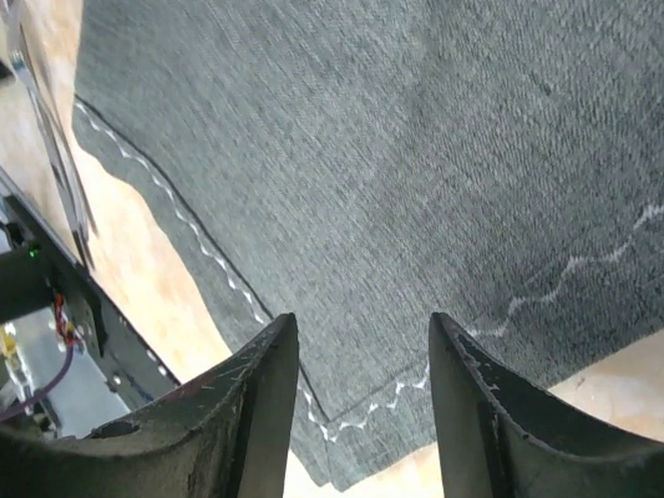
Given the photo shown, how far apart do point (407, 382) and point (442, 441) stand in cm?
8.5

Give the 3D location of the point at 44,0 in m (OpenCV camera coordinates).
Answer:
(-0.170, -0.148, 0.333)

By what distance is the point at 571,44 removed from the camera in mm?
114

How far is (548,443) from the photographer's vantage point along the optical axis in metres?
0.063

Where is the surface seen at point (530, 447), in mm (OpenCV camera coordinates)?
(23, 23, 60)

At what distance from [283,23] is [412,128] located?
0.062 meters

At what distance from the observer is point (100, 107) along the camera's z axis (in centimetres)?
32.3

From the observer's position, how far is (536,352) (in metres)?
0.148

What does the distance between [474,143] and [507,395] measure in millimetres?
76

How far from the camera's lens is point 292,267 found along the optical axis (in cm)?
23.0

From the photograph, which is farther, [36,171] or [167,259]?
[36,171]

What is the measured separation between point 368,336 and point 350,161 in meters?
0.068

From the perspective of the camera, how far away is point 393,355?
198 mm

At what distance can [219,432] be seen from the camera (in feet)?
0.240

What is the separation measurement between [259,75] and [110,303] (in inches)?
12.53

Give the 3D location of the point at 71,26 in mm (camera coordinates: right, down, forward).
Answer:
(-146, -126, 315)

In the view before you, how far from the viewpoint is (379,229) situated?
0.181 m

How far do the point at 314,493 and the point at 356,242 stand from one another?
0.567ft

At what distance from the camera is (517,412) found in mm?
78

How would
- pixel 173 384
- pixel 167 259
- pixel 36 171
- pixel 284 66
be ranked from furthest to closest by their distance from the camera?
1. pixel 36 171
2. pixel 173 384
3. pixel 167 259
4. pixel 284 66

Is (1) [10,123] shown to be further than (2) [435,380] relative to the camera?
Yes

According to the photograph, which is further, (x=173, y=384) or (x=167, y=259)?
(x=173, y=384)

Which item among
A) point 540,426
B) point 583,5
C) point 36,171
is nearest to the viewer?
point 540,426
